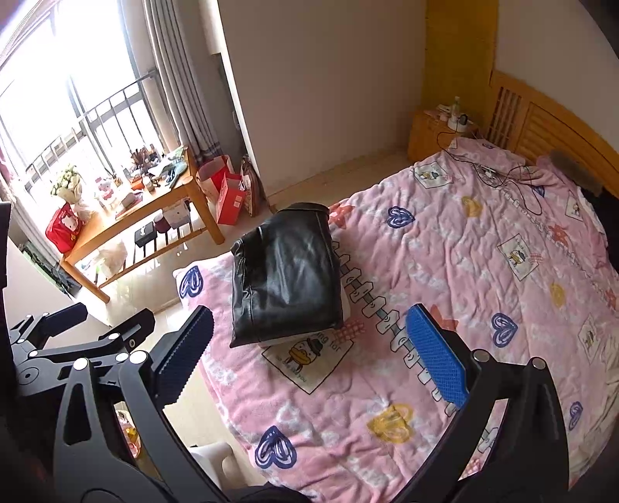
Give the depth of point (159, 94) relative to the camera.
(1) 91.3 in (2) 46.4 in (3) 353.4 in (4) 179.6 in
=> 2
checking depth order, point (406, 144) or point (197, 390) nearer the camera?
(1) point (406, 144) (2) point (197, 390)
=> 2
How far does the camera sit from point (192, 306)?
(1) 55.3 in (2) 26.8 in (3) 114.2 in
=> 2
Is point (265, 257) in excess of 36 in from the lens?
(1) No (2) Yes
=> 1
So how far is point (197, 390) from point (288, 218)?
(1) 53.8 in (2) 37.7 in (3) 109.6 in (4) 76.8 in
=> 2
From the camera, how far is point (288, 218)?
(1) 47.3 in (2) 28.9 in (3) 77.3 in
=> 2
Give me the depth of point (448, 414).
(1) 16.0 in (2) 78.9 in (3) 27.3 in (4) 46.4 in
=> 1
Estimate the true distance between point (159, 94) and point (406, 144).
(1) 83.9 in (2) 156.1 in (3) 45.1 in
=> 1
